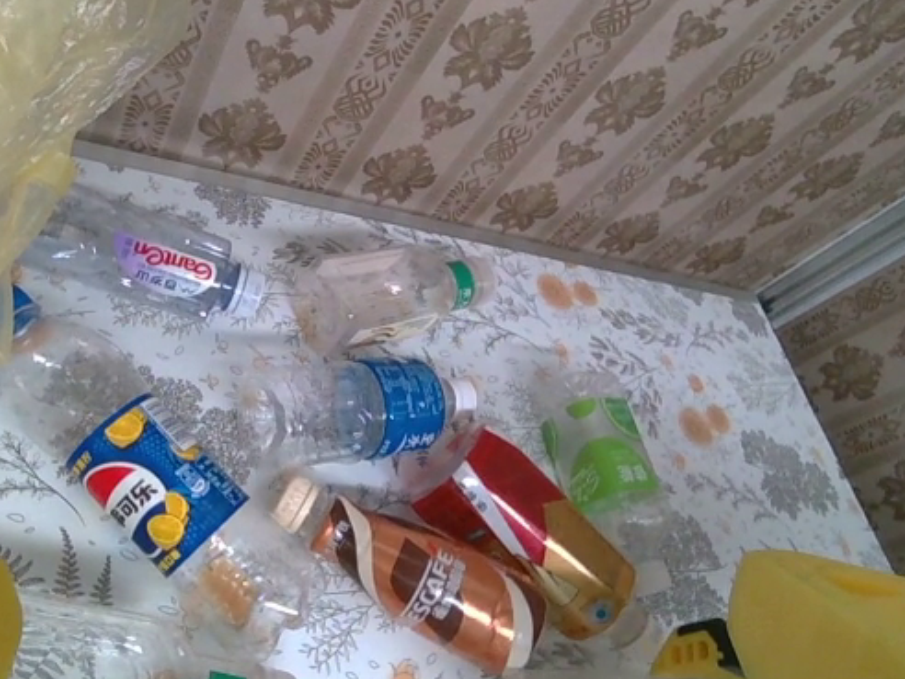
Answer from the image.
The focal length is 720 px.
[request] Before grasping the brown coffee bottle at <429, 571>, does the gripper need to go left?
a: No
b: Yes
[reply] a
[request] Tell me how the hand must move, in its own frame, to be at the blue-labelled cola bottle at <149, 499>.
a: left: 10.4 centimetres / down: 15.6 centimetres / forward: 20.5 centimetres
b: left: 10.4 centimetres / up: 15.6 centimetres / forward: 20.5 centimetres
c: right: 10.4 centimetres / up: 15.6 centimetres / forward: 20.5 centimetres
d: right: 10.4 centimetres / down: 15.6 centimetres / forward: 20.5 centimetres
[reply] a
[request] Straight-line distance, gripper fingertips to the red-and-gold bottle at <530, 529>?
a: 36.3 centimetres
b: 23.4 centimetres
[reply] a
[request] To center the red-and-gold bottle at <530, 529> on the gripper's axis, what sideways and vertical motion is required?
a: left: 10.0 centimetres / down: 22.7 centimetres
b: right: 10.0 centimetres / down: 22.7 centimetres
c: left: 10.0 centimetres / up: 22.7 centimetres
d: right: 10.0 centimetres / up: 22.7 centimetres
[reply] b
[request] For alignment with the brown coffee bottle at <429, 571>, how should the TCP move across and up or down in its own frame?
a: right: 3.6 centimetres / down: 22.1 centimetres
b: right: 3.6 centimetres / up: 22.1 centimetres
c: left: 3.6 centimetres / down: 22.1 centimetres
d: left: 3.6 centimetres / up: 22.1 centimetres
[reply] a
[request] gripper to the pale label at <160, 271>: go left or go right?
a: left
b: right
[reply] a
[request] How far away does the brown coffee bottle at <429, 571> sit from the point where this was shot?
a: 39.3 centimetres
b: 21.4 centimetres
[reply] a
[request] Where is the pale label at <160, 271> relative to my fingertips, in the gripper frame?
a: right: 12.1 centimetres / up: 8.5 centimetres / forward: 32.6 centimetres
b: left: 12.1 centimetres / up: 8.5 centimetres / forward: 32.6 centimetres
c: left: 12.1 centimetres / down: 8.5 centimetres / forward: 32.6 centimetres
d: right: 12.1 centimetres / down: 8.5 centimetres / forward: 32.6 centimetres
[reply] c
